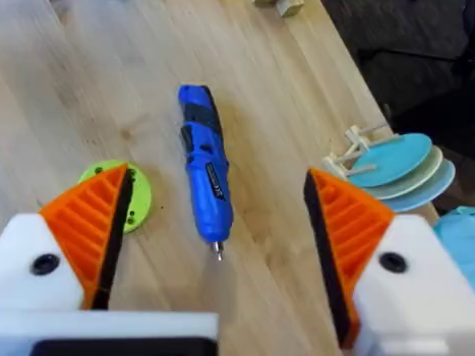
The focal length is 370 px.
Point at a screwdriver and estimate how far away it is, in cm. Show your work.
Pixel: (204, 161)
Edges: (197, 86), (216, 242)
Span in the image = √((216 − 197)² + (242 − 86)²) = 157 px
Physical span ≈ 20.1 cm
Depth = focal length × physical span / span in the image = 370 × 20.1 / 157 = 47.4 cm
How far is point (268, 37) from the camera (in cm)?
58.0
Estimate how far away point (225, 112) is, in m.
0.529
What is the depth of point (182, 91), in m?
0.487
